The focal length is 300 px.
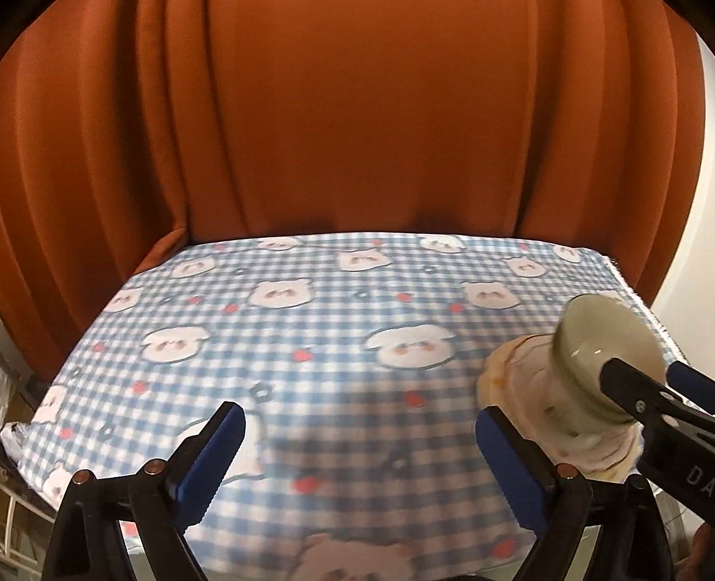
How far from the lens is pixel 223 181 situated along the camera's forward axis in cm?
53.2

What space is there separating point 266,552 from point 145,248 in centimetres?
71.5

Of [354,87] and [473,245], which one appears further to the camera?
[473,245]

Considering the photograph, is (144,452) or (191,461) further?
(144,452)

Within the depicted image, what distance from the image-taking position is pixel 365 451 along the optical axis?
0.821ft

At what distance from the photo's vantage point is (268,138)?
0.50 m

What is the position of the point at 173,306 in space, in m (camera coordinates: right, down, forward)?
(-0.312, 0.019, 0.434)

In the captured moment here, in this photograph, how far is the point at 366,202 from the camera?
0.60 metres

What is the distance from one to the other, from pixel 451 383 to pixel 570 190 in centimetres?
60.1

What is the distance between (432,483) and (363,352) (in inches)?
7.00

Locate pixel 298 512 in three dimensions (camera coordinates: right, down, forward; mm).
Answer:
(-51, 185, 197)

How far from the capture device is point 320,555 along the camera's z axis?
0.17 meters

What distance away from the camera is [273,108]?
46.5cm

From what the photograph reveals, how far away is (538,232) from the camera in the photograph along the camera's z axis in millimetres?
634

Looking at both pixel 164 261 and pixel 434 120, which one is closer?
pixel 434 120

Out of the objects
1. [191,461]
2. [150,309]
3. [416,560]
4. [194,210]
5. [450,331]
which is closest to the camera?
[191,461]

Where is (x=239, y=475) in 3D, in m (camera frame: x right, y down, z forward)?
(-0.111, 0.169, 0.221)

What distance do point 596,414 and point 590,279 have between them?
1.765ft

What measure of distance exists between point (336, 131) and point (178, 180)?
1.076ft

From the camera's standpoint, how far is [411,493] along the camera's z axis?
0.21 meters

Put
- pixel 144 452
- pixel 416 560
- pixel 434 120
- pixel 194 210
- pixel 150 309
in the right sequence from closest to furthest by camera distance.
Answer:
1. pixel 416 560
2. pixel 144 452
3. pixel 150 309
4. pixel 434 120
5. pixel 194 210

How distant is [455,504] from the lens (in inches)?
7.90

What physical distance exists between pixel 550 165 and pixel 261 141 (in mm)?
619
